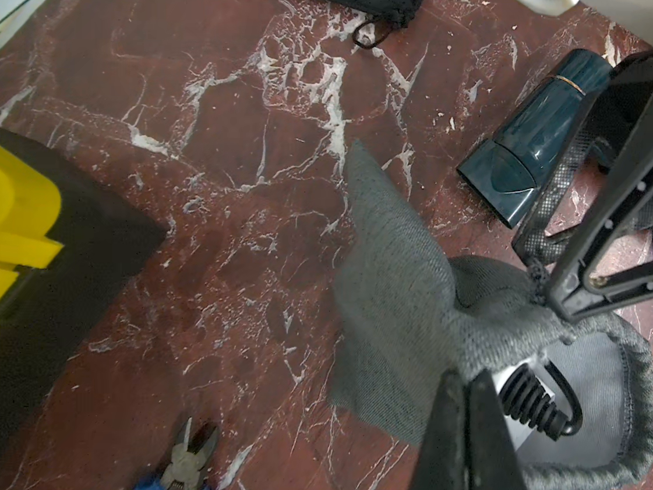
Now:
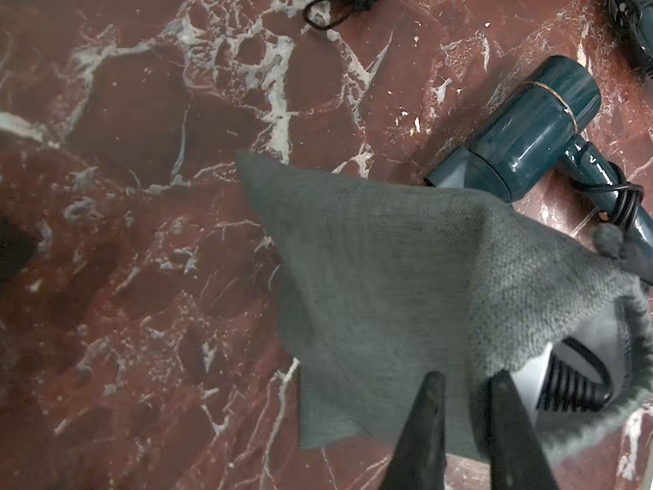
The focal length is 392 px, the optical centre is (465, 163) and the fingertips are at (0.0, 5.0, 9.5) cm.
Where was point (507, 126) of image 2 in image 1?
[530, 119]
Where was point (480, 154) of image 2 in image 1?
[506, 146]
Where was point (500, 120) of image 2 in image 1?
[522, 114]
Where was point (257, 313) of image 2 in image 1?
[323, 287]
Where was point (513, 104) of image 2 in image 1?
[535, 99]
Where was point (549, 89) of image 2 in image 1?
[569, 81]
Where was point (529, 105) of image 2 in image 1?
[550, 98]
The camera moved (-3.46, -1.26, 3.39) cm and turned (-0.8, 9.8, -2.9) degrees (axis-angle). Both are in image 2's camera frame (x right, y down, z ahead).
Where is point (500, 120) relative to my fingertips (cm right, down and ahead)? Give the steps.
Same point in image 1: (522, 114)
Lens distortion: small
With the camera's turn undone = (522, 114) rotated by (0.8, -9.8, 2.9) degrees = (457, 110)
Shift in x = 457 - 500 = -43 px
Pixels from centre = 457 - 465 = -8 px
Depth = (focal length · move right - pixels from centre · move ahead) / shift = (392 · (-3.46) - (-8) · 3.39) / (-43) = (-1356.32 - (-27.12)) / (-43) = -1329.2 / (-43) = 30.9 cm
Right of the camera ≈ 2.7 cm
Down from the camera ≈ -3.2 cm
From the fingertips = (right, down, depth) - fingertips = (2.7, -3.2, 30.9) - (0.0, 5.0, 9.5) = (2.7, -8.2, 21.4) cm
Would the fingertips close on that exact spot? no
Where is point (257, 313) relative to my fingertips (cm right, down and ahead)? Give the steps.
Same point in image 1: (323, 287)
Lens distortion: small
With the camera's turn undone = (323, 287) rotated by (0.8, -9.8, 2.9) degrees = (235, 281)
Shift in y = 281 - 313 = -32 px
Pixels from centre = 281 - 163 = 118 px
Depth = (focal length · move down - pixels from centre · move ahead) / shift = (392 · (-1.26) - 118 · 3.39) / (-32) = (-493.92 - 400.02) / (-32) = -893.94 / (-32) = 27.9 cm
Right of the camera ≈ -14.9 cm
Down from the camera ≈ 10.0 cm
From the fingertips = (right, down, depth) - fingertips = (-14.9, 10.0, 27.9) - (0.0, 5.0, 9.5) = (-14.9, 5.0, 18.4) cm
Would the fingertips close on that exact spot? no
